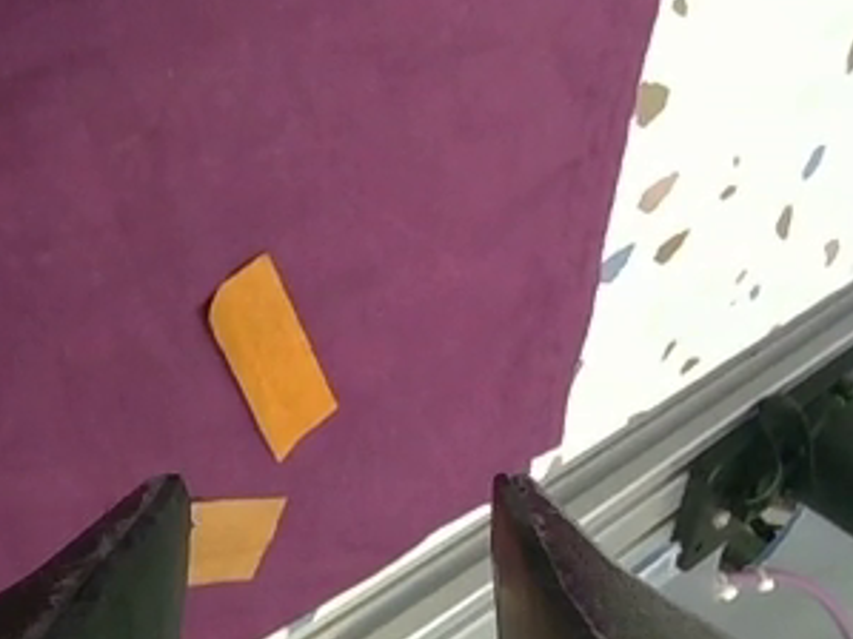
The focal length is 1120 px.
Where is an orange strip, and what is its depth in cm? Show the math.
Location: (255, 320)
Edge pixels: (233, 376), (305, 341)
Span in the image = √((305 - 233)² + (376 - 341)²) = 80 px
Physical span ≈ 1.9 cm
Depth = focal length · physical span / span in the image = 1120 · 1.9 / 80 = 26.6 cm
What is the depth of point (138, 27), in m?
0.194
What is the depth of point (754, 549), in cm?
57.0
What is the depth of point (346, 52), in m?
0.232
